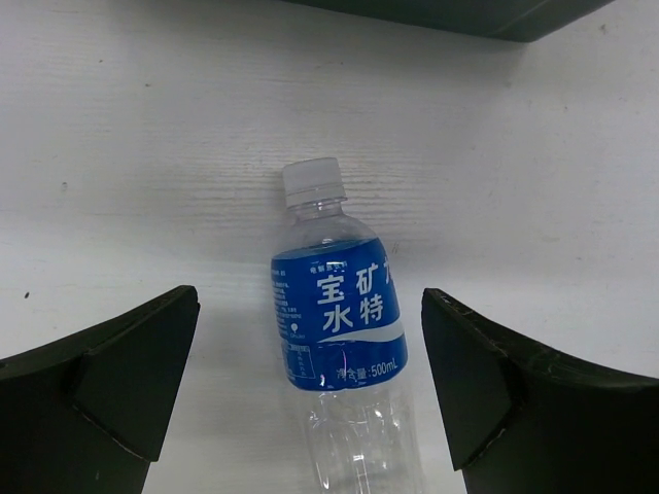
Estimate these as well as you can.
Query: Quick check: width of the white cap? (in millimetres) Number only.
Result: 32
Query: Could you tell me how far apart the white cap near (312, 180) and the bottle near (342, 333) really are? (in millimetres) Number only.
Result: 87
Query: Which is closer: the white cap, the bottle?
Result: bottle
